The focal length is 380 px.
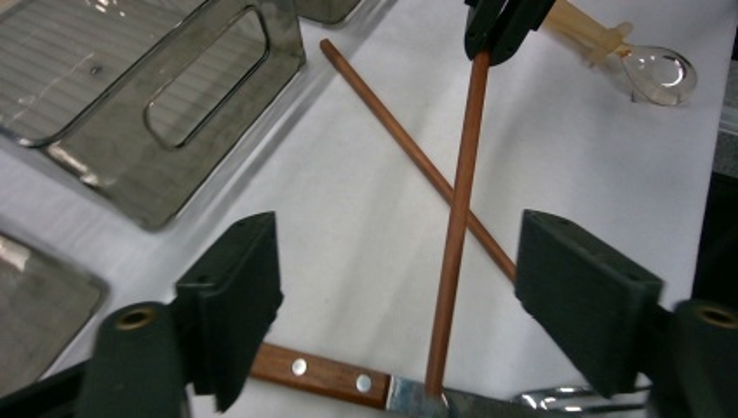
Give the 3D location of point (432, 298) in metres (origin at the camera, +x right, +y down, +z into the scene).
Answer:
(0.029, 0.041, 0.175)

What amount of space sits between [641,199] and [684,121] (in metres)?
0.066

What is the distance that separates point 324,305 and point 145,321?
0.119 meters

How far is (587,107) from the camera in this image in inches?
8.88

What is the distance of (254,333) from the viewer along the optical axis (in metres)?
0.079

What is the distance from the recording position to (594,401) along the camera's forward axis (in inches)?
5.94

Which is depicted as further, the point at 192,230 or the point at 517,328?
the point at 192,230

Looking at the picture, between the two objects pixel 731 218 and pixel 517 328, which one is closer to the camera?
pixel 517 328

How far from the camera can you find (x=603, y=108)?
22.4 centimetres

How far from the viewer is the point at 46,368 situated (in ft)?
0.537

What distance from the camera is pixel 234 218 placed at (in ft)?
0.660

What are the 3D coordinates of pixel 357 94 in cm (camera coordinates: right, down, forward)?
(-0.7, -7.3, 24.1)

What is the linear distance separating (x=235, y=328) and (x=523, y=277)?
0.228 feet

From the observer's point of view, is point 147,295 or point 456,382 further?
point 147,295

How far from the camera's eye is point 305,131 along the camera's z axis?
22.7 centimetres

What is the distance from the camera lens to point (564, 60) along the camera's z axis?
0.246 metres

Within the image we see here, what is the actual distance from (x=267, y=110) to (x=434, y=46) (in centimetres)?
12.2

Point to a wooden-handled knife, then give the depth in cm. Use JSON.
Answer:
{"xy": [317, 373], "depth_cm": 15.2}

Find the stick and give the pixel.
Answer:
(460,175)
